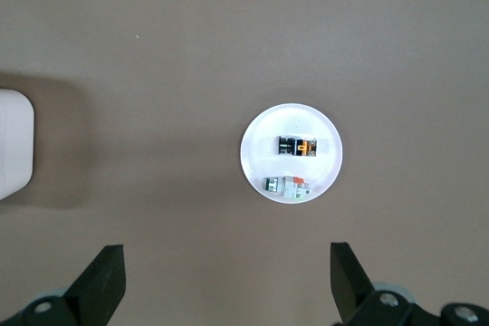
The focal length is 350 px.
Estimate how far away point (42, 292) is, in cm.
70.8
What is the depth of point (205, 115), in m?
0.657
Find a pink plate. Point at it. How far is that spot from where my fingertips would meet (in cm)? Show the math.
Where the fingertips would meet: pixel (226, 250), depth ≈ 16.4 cm
Pink plate: pixel (292, 133), depth ≈ 64.8 cm
Forward = object depth − fingertip depth = 64.8 − 16.4 = 48.4 cm
Right of the fingertips ≈ 9.0 cm
Down from the fingertips ≈ -4.0 cm
Distance = √(forward² + right² + down²) = √(48.4² + 9.0² + (-4.0)²) = 49.4 cm
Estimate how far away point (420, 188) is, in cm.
65.0
